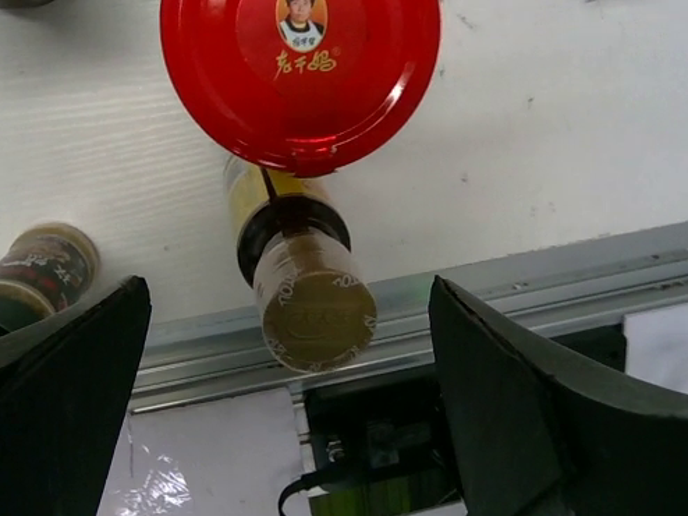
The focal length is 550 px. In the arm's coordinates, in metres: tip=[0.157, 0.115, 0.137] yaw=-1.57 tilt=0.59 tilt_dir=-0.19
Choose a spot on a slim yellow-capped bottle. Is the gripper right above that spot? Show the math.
Slim yellow-capped bottle: pixel (315, 301)
Where the gripper would land: (289, 292)
Error right in the image ≈ 0.004 m
Error up in the image ≈ 0.007 m
Image right, in the arm's axes = (cos(yaw), sin(yaw)) = (cos(-1.57), sin(-1.57)) = (0.001, -1.000)
Image up, in the arm's axes = (-sin(yaw), cos(yaw)) = (1.000, 0.001)
Move = error right × image right + error up × image up = 0.004 × (0.001, -1.000) + 0.007 × (1.000, 0.001) = (0.007, -0.004) m
Goal = tip + move = (0.157, 0.115) + (0.007, -0.004) = (0.164, 0.111) m
Length of the move = √(0.007² + (-0.004)²) = 0.008 m
Lined up (within 0.02 m)? 0.008 < 0.02, so yes
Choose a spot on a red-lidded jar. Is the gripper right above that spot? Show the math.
Red-lidded jar: pixel (300, 28)
Where the gripper would land: (289, 292)
Error right in the image ≈ 0.002 m
Error up in the image ≈ 0.067 m
Image right, in the arm's axes = (cos(yaw), sin(yaw)) = (cos(-1.57), sin(-1.57)) = (0.001, -1.000)
Image up, in the arm's axes = (-sin(yaw), cos(yaw)) = (1.000, 0.001)
Move = error right × image right + error up × image up = 0.002 × (0.001, -1.000) + 0.067 × (1.000, 0.001) = (0.067, -0.002) m
Goal = tip + move = (0.157, 0.115) + (0.067, -0.002) = (0.224, 0.113) m
Length of the move = √(0.067² + (-0.002)²) = 0.067 m
Lined up (within 0.02 m)? 0.067 ≥ 0.02, so no
